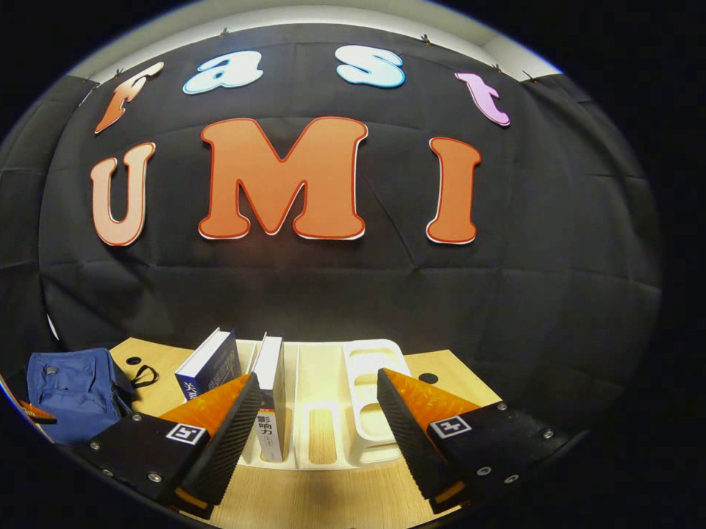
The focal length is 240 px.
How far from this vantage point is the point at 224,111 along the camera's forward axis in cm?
36.7

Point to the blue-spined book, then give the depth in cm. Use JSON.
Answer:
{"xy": [209, 364], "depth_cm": 23.8}

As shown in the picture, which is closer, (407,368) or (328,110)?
(407,368)

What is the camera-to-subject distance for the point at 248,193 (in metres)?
0.418

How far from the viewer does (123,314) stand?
44.9cm

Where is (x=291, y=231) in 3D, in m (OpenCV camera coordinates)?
(-0.123, -0.076, 0.461)

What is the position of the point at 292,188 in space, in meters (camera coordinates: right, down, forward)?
(-0.114, -0.171, 0.430)

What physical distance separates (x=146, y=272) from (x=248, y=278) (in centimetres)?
29.5

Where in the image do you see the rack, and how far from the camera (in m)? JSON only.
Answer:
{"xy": [353, 411], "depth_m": 0.254}

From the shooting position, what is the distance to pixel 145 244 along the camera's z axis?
0.403m

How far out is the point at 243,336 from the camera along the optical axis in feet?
1.756

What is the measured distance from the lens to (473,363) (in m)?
0.698

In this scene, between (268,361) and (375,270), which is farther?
(375,270)

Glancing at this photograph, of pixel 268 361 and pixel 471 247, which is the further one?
pixel 471 247

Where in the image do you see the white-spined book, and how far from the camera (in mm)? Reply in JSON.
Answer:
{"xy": [271, 389], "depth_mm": 199}

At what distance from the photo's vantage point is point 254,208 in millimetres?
428

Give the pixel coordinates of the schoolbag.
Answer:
(70, 389)

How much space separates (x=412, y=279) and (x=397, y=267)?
5.6 cm

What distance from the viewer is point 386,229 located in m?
0.497

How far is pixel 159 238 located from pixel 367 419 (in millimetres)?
587

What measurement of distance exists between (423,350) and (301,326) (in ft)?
1.226
